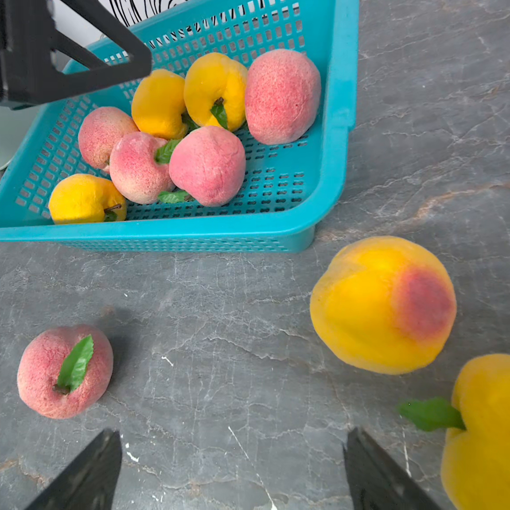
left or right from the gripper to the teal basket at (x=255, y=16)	right
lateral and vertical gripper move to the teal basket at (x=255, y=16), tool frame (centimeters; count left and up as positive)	[-1.9, 14.6]
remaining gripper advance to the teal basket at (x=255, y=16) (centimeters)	30.6
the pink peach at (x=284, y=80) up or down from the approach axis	up
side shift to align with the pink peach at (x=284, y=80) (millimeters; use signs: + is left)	-42
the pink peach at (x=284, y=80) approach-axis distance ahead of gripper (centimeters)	22.7
